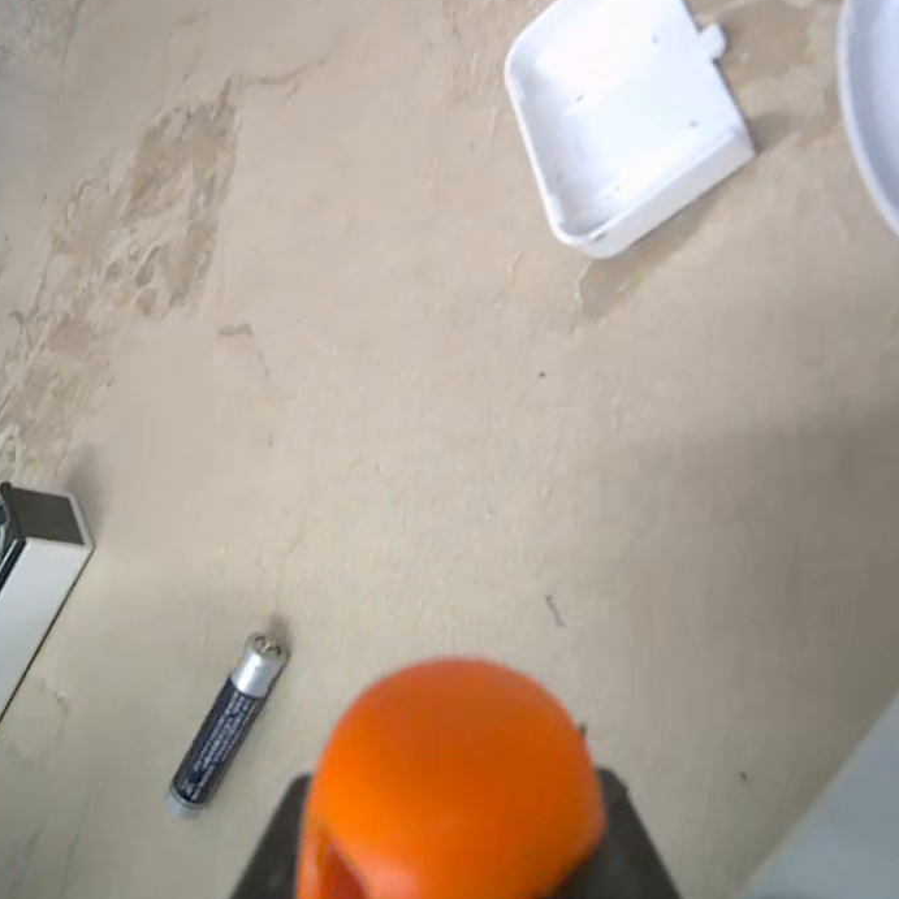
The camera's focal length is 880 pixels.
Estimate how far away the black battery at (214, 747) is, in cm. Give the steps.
True size ~ 4.4 cm
Opposite edges: (180, 811), (274, 637)
Size in the image = sqrt((274 - 180)**2 + (811 - 637)**2) = 198 px
Depth = focal length * true size / size in the image = 880 * 4.4 / 198 = 19.6 cm
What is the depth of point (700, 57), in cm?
16.6
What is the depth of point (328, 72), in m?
0.26
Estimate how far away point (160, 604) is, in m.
0.24
